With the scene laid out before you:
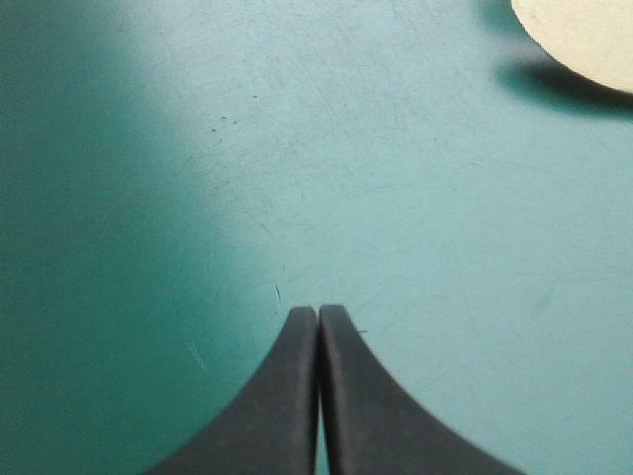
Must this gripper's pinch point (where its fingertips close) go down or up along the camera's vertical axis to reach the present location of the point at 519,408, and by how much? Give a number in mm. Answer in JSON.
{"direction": "down", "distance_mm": 61}

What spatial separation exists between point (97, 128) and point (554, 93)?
1.077 ft

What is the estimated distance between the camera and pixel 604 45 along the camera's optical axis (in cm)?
34.0

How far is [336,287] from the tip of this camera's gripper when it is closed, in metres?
0.157

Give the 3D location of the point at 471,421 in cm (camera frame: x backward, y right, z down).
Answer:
(-23.3, 7.5, 9.8)

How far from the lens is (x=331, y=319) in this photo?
10.7cm

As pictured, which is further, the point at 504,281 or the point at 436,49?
the point at 436,49

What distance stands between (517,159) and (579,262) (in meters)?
0.077

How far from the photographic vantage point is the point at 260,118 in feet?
1.167

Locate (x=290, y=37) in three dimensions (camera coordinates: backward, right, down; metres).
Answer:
(-0.403, -0.018, -0.145)

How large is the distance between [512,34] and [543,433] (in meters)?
0.293

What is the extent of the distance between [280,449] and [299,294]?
21.3 centimetres

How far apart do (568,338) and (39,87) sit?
40.7cm

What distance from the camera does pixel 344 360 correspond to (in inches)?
3.51

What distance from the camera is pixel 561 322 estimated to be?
0.256 metres

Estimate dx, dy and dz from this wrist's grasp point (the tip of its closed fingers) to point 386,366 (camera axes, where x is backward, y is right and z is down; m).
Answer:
(-0.130, 0.036, 0.047)

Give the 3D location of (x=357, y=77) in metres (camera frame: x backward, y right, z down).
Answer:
(-0.371, 0.034, -0.103)

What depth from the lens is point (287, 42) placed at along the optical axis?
401 millimetres

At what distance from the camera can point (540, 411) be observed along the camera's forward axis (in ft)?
0.765

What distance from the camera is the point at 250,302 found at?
27.5cm

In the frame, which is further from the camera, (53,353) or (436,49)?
(436,49)

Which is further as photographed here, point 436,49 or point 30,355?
point 436,49

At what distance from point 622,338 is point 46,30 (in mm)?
482

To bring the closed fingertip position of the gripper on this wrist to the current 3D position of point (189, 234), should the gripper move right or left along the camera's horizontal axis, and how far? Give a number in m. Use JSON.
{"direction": "left", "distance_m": 0.078}

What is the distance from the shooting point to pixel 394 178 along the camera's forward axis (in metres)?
0.316
